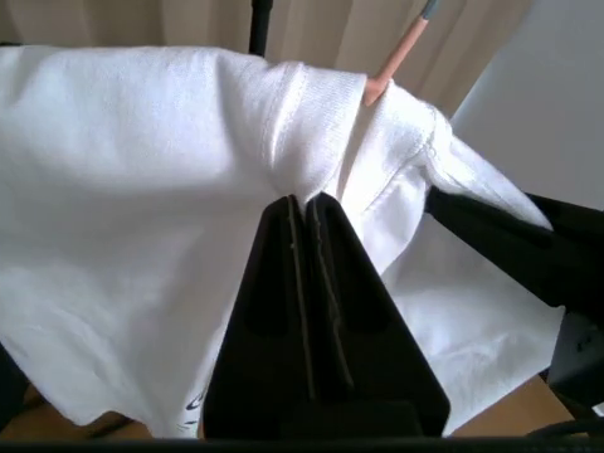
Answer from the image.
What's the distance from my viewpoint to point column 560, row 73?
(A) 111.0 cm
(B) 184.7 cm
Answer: (A) 111.0 cm
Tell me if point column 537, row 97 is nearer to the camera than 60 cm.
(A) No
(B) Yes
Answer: (A) No
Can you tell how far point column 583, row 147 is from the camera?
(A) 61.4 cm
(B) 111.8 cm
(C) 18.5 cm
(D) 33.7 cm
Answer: (B) 111.8 cm
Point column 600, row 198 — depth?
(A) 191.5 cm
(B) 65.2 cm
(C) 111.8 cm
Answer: (C) 111.8 cm
